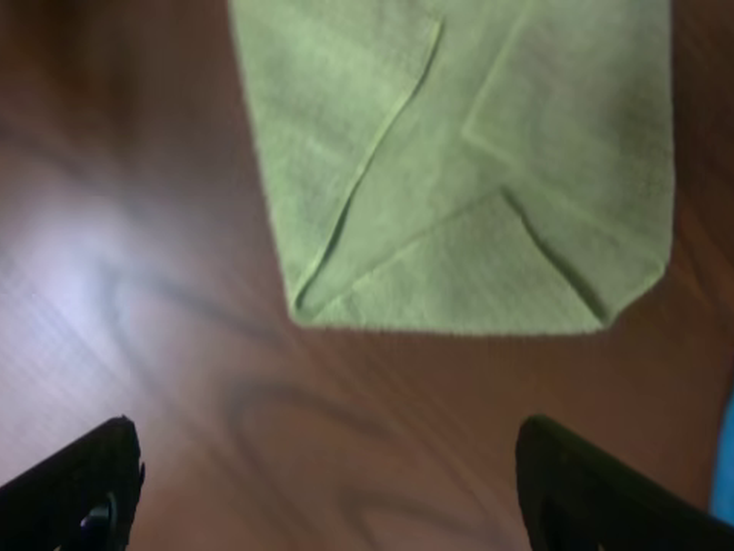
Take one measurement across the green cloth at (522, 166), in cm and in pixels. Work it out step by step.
Physical span ~ 21.9 cm
Endpoints: (260, 166), (672, 166)
Span in the image = 672 - 260 = 412 px
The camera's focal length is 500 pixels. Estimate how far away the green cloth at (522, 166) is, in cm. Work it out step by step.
Distance = focal length * physical span / span in the image = 500 * 21.9 / 412 = 26.6 cm
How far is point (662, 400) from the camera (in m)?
0.291
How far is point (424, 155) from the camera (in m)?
0.258
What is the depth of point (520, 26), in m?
0.246
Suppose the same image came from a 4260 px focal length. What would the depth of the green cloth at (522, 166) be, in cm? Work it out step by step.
Distance = focal length * physical span / span in the image = 4260 * 21.9 / 412 = 226.4 cm
